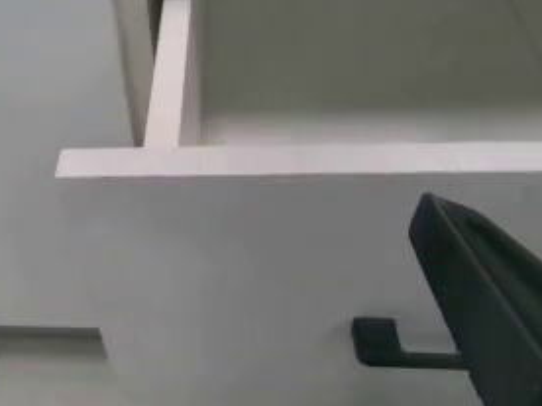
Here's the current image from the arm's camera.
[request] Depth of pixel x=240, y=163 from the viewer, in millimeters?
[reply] 265
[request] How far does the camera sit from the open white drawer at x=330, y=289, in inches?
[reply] 12.6
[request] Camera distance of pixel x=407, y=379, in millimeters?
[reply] 378
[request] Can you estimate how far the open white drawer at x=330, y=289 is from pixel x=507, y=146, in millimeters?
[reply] 97
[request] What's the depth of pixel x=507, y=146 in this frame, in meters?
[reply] 0.280
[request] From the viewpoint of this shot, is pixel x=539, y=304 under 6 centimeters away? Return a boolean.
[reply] false
